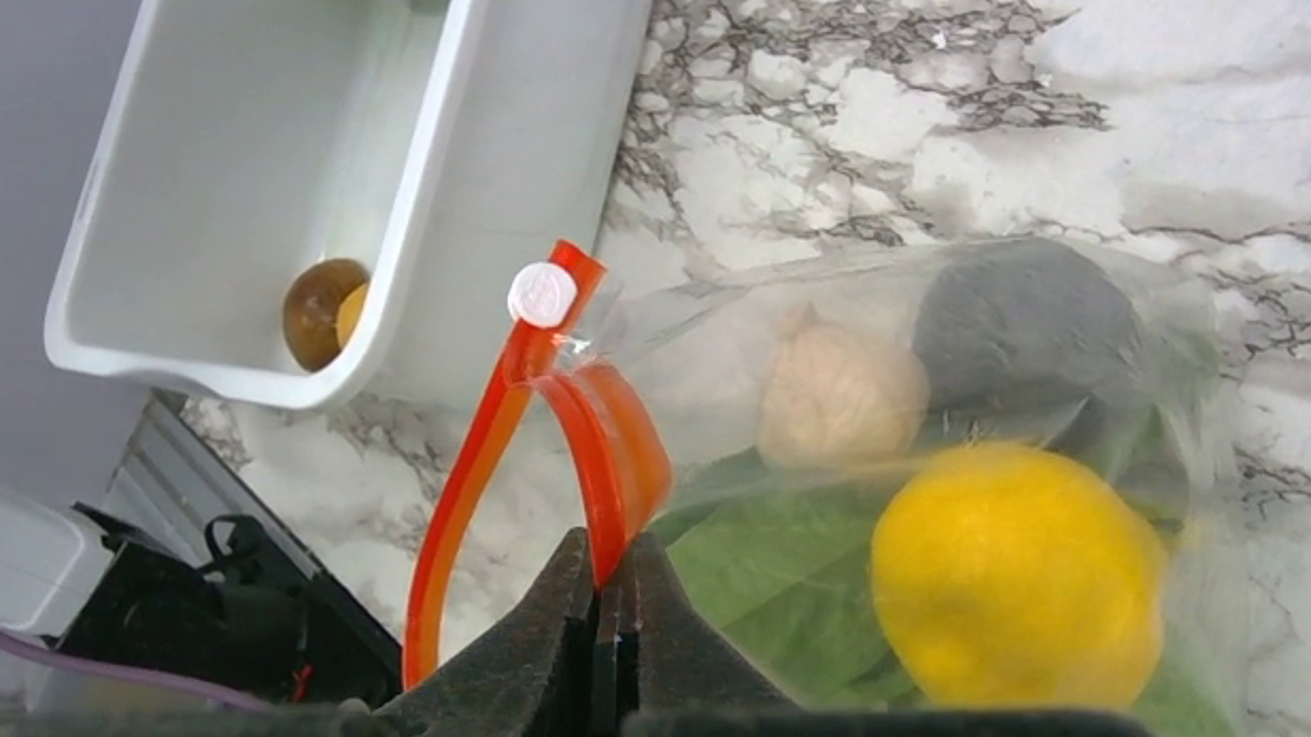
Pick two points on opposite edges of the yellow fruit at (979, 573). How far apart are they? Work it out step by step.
True span ≈ 6.8 cm
Endpoints: (871, 572), (1160, 576)
Apparent span = sqrt((1160 - 871)^2 + (576 - 572)^2) = 289 px
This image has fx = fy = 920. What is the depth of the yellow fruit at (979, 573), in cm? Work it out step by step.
Distance = focal length * true span / apparent span = 920 * 6.8 / 289 = 21.6 cm
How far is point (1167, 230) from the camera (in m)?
0.342
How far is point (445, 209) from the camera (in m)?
0.384
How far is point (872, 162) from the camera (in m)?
0.419
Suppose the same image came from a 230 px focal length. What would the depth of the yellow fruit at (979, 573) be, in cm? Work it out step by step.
Distance = focal length * true span / apparent span = 230 * 6.8 / 289 = 5.4 cm
